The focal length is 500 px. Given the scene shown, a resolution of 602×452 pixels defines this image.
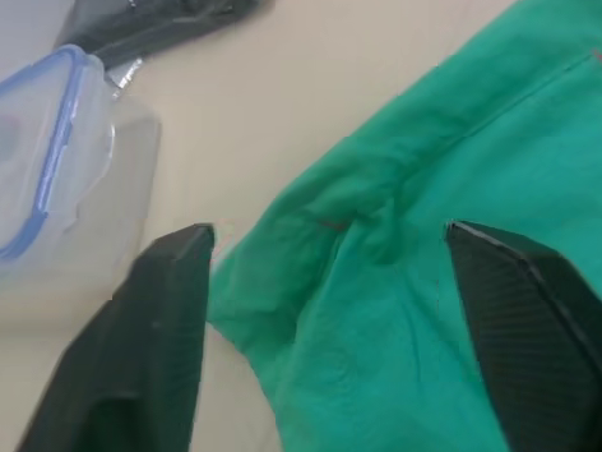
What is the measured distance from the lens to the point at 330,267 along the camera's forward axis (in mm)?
202

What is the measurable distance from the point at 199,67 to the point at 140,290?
0.328m

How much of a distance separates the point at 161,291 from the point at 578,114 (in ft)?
0.559

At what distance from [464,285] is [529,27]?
13.9cm

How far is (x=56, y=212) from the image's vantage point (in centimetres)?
25.6

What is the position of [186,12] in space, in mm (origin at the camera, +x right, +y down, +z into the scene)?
(-82, -154, 349)

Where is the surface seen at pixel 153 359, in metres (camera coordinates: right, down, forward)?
(-0.018, 0.016, 0.061)

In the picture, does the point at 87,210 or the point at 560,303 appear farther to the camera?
the point at 87,210

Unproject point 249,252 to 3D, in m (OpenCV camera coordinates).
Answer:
(-0.021, 0.010, 0.204)

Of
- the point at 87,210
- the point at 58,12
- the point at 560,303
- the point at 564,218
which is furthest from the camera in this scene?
the point at 58,12

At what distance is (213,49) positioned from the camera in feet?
1.199

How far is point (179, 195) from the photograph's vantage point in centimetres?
31.5

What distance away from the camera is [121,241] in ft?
0.961

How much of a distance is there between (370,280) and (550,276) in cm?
13.7

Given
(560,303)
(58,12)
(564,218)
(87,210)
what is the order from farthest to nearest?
(58,12) → (87,210) → (564,218) → (560,303)

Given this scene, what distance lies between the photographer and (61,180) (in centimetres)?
26.2

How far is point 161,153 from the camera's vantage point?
1.146ft

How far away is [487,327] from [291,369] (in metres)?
0.136

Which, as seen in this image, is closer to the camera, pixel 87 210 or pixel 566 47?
pixel 566 47

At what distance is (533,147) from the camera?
7.27 inches

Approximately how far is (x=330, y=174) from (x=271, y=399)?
0.097 meters

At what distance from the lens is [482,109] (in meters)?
0.194

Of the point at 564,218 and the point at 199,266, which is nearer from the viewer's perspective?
the point at 199,266
